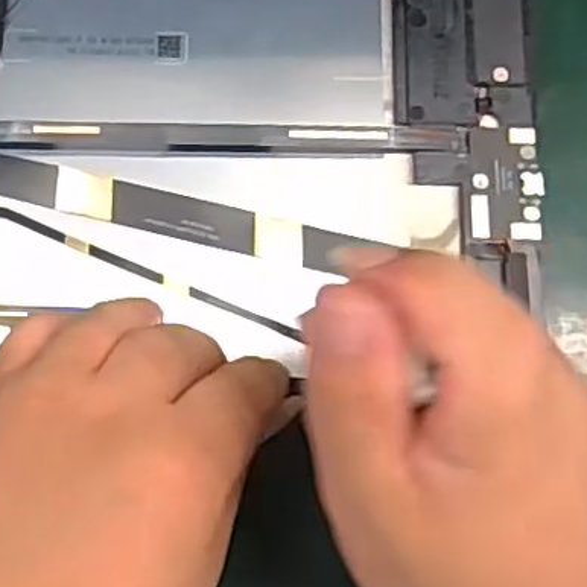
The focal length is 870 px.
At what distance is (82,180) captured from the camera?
10.76 inches

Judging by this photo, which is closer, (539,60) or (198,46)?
(198,46)

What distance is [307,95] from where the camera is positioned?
28.6 centimetres

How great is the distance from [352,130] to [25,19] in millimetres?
116

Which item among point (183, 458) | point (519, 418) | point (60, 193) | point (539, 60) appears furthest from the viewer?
point (539, 60)

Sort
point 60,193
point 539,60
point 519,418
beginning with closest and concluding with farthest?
point 519,418 < point 60,193 < point 539,60

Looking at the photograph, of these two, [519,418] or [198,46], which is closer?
[519,418]

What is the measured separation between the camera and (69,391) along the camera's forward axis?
0.217 metres

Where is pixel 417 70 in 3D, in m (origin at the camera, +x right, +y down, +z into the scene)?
(0.040, -0.073, 0.287)

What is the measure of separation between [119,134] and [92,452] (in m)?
0.114

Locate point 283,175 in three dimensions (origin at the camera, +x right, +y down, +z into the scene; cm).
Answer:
(-0.3, -3.8, 28.4)

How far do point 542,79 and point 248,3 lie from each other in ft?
0.361

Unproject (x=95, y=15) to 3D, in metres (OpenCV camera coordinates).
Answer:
(-0.066, -0.094, 0.281)

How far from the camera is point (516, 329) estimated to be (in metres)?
0.183

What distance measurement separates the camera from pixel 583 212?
0.315 meters

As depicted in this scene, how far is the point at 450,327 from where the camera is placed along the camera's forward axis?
0.604 feet

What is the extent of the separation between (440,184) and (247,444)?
10.8cm

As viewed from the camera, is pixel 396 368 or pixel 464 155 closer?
pixel 396 368

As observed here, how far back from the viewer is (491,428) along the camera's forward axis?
18.6 cm

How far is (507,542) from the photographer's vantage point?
0.195m

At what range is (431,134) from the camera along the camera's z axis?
0.285 metres

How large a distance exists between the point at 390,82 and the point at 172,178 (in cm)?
7.8

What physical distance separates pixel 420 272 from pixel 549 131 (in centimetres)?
15.4
